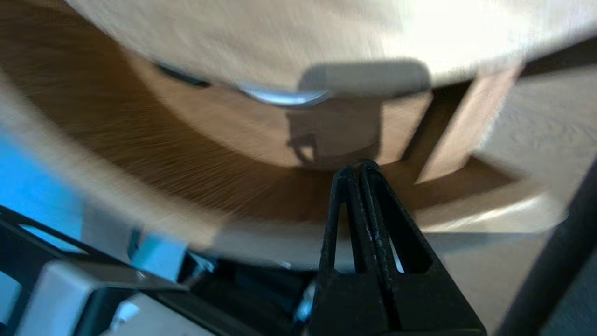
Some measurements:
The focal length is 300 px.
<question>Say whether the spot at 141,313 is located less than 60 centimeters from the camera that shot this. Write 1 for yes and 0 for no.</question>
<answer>1</answer>
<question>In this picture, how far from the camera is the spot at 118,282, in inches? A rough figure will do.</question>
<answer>Estimated at 12 inches.</answer>
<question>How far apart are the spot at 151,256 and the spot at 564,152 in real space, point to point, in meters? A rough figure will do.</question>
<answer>It comes to 0.81 meters.</answer>
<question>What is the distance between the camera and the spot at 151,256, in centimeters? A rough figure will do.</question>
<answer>About 57 centimeters from the camera.</answer>
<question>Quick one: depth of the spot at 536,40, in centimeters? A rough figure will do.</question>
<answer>Looks like 11 centimeters.</answer>
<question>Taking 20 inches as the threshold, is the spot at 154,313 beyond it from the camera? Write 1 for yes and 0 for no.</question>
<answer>0</answer>
